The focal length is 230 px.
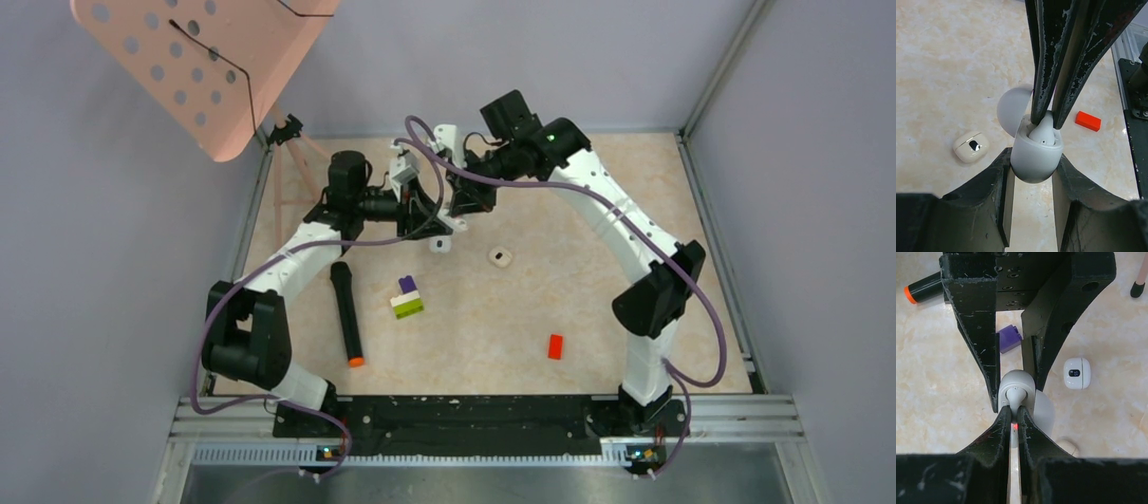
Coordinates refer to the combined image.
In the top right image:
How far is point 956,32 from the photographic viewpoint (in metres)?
0.526

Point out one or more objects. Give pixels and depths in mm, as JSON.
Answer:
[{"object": "open white charging case", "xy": [1036, 153], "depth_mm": 101}]

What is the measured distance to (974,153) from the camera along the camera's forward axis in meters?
0.358

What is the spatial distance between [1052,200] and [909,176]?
22.1 centimetres

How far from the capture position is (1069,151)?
424mm

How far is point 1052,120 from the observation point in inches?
4.29

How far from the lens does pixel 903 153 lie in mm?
355

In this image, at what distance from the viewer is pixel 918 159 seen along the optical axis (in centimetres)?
35.5

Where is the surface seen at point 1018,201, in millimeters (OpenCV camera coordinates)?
(-5, 118, 354)

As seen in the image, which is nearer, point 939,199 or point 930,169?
point 939,199

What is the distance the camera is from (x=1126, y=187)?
41.0 centimetres

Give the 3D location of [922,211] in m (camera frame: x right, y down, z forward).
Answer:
(-0.015, 0.013, 0.034)

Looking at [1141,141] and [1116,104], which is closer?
[1141,141]

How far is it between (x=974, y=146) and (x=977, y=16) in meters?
0.377

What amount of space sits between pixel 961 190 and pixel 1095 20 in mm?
74

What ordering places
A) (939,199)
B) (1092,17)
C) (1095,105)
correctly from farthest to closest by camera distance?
(1095,105) > (1092,17) > (939,199)

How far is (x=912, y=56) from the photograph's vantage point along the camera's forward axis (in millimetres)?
461

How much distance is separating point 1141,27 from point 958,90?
0.659 metres
